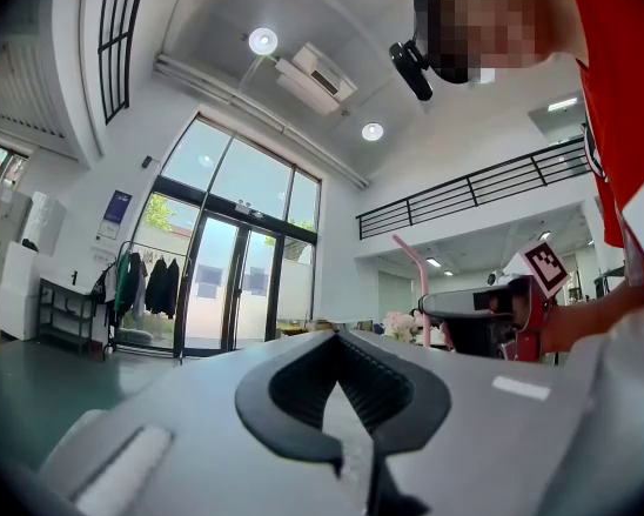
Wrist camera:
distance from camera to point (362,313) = 4.7m
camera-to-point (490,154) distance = 2.5m
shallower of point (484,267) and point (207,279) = point (207,279)
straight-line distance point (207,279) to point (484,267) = 8.8m
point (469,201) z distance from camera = 2.9m
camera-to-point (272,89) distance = 3.2m
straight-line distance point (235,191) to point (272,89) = 2.7m
